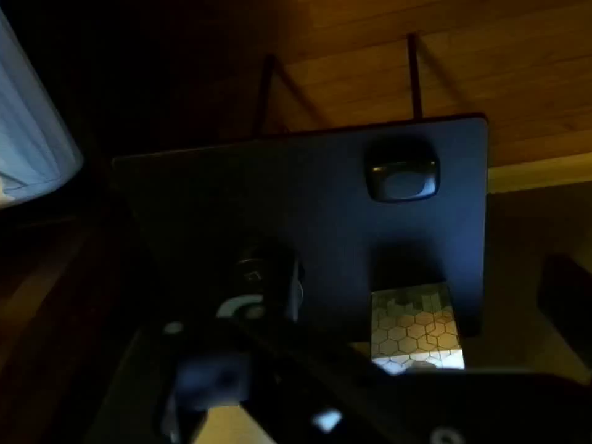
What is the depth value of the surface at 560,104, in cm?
That's 113 centimeters.
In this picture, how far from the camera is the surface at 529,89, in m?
The depth is 1.12 meters.
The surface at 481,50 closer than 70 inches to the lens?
yes
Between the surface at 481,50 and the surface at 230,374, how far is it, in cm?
Somewhere around 117 centimeters.
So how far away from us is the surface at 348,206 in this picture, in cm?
It's roughly 60 centimeters from the lens.
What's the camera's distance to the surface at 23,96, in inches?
Close to 29 inches.
